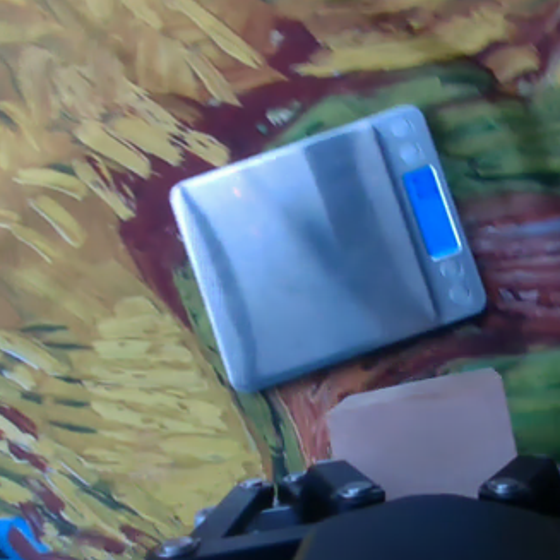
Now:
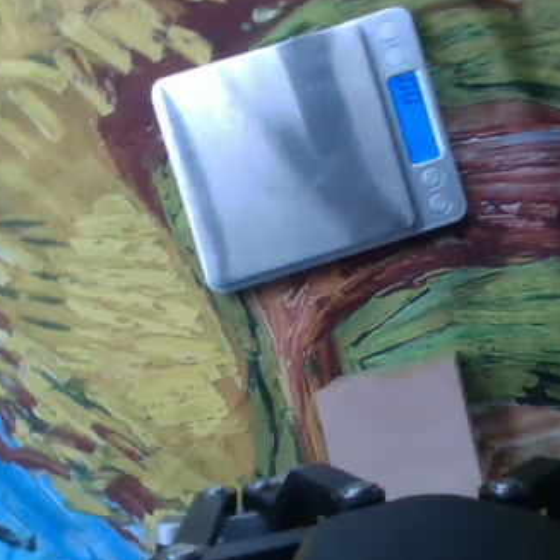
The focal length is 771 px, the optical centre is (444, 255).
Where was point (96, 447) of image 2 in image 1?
[125, 548]
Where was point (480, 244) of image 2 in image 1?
[501, 333]
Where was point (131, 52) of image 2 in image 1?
[149, 157]
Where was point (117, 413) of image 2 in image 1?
[144, 514]
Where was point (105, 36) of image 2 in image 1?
[122, 143]
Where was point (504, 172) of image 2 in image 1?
[521, 260]
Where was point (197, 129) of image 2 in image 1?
[221, 229]
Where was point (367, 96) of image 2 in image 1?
[383, 192]
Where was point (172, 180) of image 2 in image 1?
[192, 281]
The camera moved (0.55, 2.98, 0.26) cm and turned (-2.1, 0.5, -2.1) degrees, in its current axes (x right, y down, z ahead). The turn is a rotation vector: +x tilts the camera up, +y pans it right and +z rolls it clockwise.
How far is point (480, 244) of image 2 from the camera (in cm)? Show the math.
In image 1: (501, 333)
Lens distortion: small
With the camera's turn undone = (501, 333) rotated by (2.1, -0.5, 2.1) degrees = (492, 306)
Disparity in y = 306 - 244 = 62 px
Pixels from centre = 306 - 255 = 51 px
Depth = (focal length * move down - pixels from centre * move ahead) / disparity = (771 * 2.98 - 51 * 0.26) / 62 = (2297.58 - 13.26) / 62 = 2284.32 / 62 = 36.8 cm
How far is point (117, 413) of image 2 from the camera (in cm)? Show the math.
In image 1: (144, 514)
Lens distortion: small
With the camera's turn undone = (144, 514) rotated by (2.1, -0.5, 2.1) degrees = (131, 473)
Disparity in y = 473 - 413 = 60 px
Pixels from centre = 473 - 255 = 218 px
Depth = (focal length * move down - pixels from centre * move ahead) / disparity = (771 * 2.98 - 218 * 0.26) / 60 = (2297.58 - 56.68) / 60 = 2240.9 / 60 = 37.3 cm
